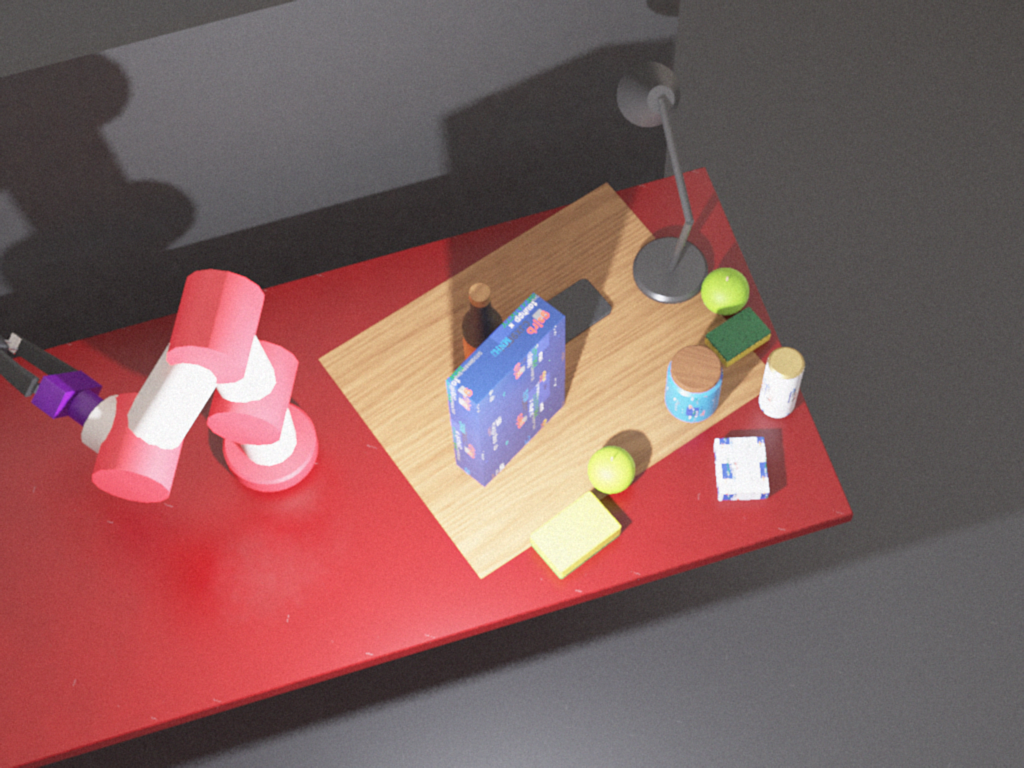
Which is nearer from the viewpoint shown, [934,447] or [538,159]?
[538,159]

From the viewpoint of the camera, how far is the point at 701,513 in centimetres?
270.4

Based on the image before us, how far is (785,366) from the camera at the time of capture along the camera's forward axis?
2.659 m

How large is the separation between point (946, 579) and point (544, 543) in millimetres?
978

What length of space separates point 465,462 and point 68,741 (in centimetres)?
68.2

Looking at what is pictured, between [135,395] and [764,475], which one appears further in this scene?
[764,475]

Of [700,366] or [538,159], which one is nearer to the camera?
[700,366]

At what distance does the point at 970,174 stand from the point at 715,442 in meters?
1.234

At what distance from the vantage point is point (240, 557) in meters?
2.690

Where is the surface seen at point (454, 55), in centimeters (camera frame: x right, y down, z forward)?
(-8.8, -50.2, 282.8)

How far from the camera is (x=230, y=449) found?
273.0 cm

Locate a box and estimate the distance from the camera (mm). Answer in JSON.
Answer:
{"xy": [507, 389], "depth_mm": 2540}

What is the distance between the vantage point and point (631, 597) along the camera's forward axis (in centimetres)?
329.5

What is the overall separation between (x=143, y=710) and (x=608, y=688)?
0.933 metres

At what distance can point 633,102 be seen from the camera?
2.699m

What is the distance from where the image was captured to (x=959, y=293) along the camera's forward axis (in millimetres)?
3557

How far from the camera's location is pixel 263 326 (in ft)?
9.389

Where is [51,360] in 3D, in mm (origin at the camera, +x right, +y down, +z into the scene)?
(-644, -33, 2589)

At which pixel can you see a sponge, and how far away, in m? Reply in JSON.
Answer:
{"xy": [737, 336], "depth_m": 2.806}
